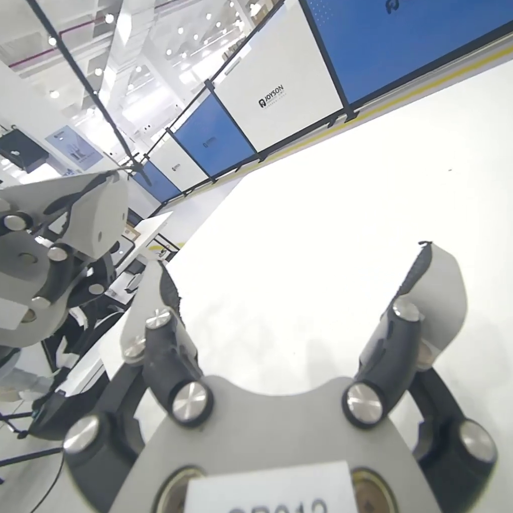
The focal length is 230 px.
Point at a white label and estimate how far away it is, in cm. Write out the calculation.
Position in the image: (315, 494)
Edge pixels: (186, 493), (353, 493)
Apparent span = 353 - 186 = 167 px
Real span ~ 3.1 cm
Distance = focal length * real span / apparent span = 230 * 3.1 / 167 = 4.3 cm
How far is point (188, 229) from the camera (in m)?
2.887
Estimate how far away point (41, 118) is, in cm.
305.8
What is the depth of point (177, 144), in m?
3.432
